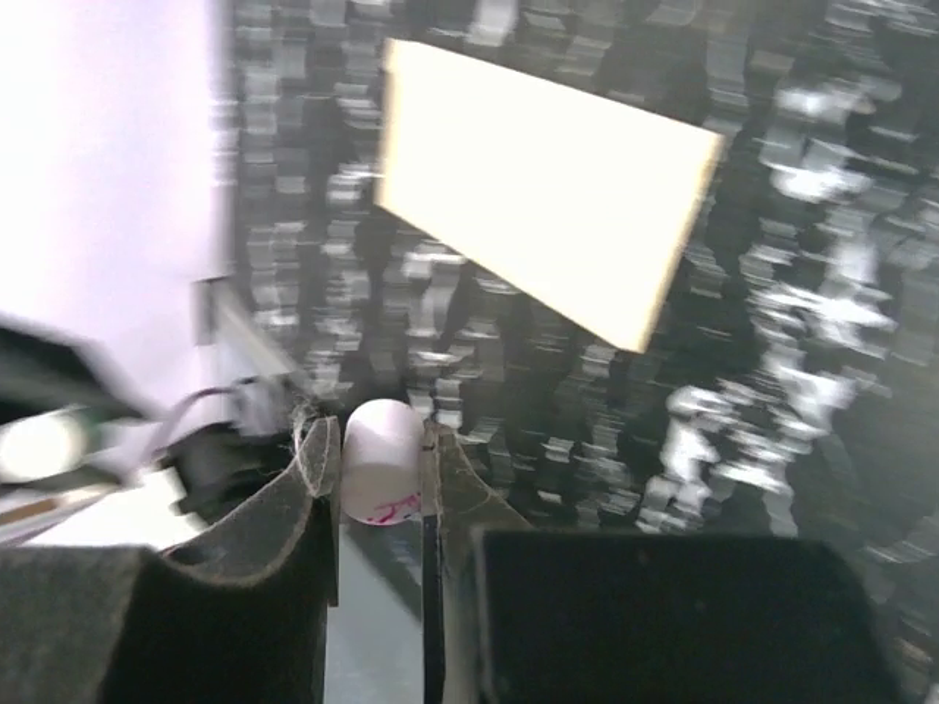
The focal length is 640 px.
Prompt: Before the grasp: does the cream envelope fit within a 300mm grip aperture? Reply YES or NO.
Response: YES

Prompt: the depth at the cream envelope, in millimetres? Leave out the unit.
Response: 348

